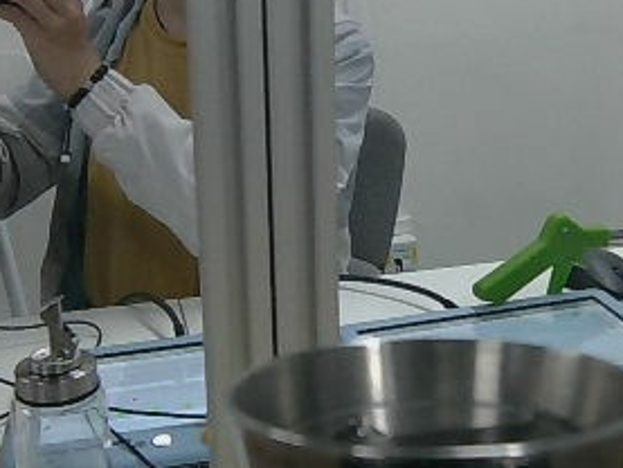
The distance from the camera to the operator @ [115, 109] is 111 centimeters.
The distance from the camera to pixel [387, 221] is 165 centimeters.
The distance from the camera to pixel [167, 372] is 96 centimeters.
